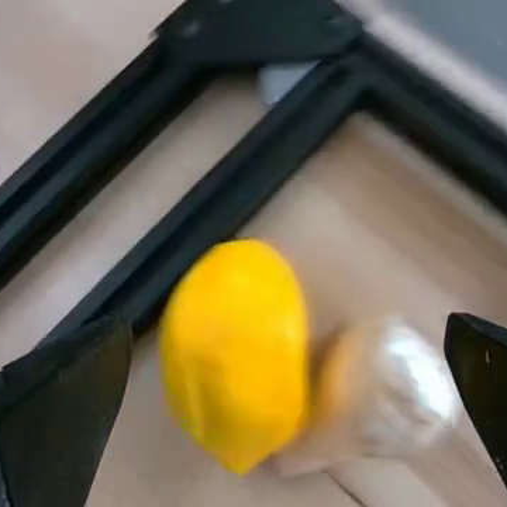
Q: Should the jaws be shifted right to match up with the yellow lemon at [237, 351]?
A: no
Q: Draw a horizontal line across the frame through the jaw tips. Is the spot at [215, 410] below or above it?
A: below
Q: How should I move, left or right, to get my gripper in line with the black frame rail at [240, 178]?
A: left
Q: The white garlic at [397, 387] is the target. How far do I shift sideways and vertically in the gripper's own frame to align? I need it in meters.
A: 0.032 m right and 0.026 m down
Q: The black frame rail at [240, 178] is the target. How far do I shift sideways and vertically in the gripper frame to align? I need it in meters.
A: 0.015 m left and 0.026 m up
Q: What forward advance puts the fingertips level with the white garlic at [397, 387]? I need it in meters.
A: 0.015 m
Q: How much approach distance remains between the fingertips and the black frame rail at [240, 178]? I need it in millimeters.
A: 70 mm
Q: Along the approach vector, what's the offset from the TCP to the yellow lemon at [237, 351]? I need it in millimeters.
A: 14 mm
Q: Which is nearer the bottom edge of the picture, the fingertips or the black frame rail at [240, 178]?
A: the fingertips
